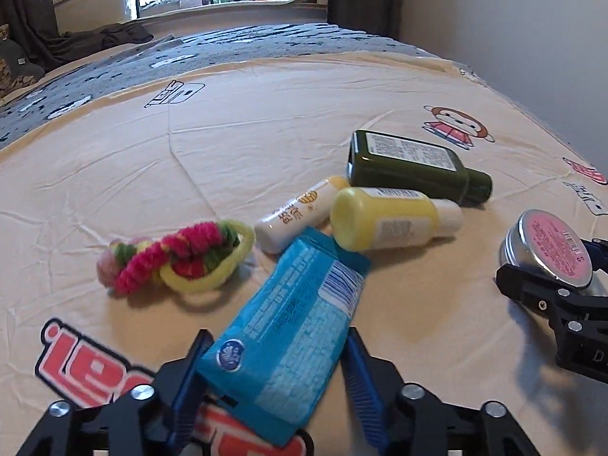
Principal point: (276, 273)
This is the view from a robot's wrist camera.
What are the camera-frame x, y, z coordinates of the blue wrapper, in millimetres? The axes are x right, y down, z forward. (-4, 36, 96)
